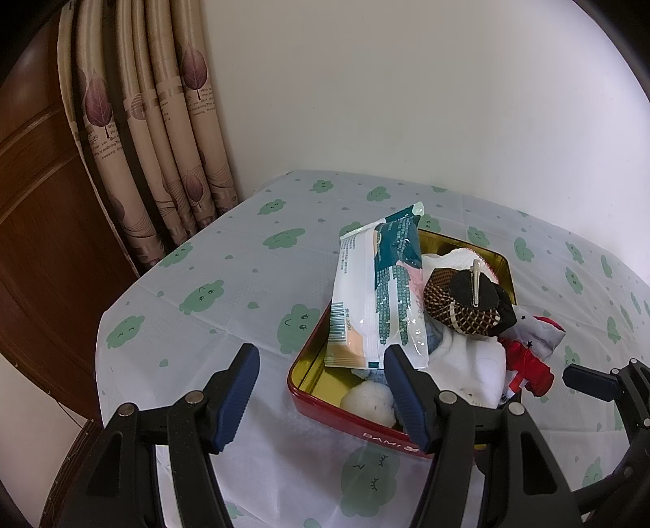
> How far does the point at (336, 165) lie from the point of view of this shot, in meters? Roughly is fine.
Close to 0.57 m.
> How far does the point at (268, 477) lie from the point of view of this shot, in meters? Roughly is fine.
Close to 0.14 m.
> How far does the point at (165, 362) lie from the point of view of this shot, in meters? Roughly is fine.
Close to 0.22 m.
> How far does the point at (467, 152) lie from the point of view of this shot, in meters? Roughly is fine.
Close to 0.40 m.
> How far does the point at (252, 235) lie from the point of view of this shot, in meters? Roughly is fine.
Close to 0.39 m.
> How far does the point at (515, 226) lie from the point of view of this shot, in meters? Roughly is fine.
Close to 0.38 m.
